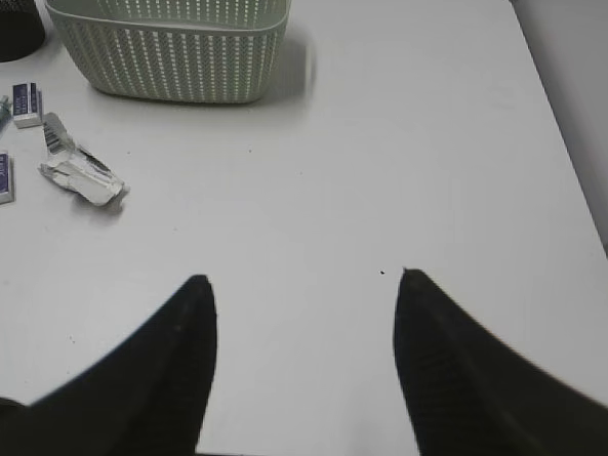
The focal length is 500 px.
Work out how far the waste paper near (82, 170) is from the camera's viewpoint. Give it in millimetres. 409 millimeters
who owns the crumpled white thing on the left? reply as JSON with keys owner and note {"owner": null, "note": "can't tell ownership from a photo"}
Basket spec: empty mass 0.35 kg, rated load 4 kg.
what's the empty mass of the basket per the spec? The basket's empty mass is 0.35 kg.
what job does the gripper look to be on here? It looks like a tabletop tidy-up or pick-and-place job, though nothing has been grasped yet.
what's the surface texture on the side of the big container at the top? a fine woven-look grid
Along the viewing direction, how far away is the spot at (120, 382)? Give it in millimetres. 76 millimeters
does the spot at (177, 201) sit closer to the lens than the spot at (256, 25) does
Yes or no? Yes
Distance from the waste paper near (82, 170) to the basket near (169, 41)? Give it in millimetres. 126 millimeters
